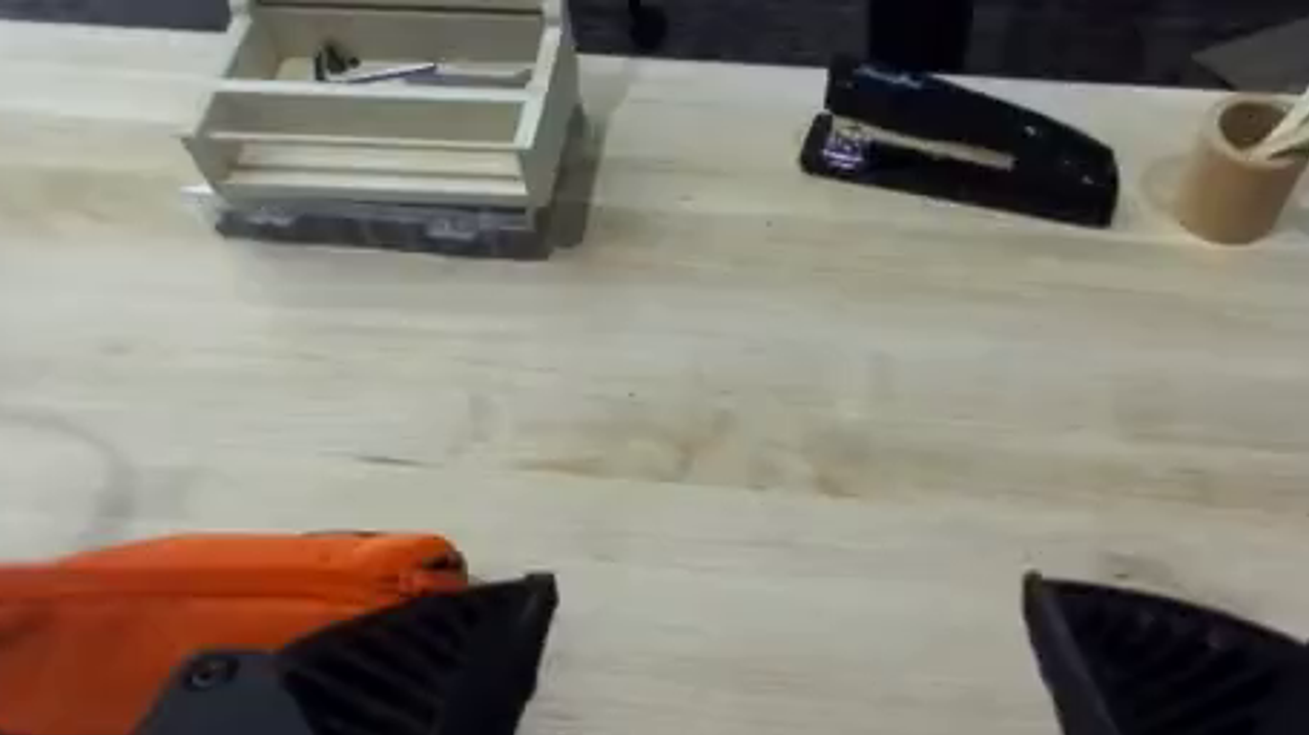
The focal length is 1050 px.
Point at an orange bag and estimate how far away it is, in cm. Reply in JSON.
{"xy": [30, 650], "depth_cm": 40.3}
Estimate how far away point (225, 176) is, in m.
0.566
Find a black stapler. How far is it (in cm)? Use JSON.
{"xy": [911, 133], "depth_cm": 59.4}
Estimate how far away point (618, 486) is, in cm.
52.3
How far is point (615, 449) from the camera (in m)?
0.534
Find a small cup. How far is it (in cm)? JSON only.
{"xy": [1235, 185], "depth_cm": 56.2}
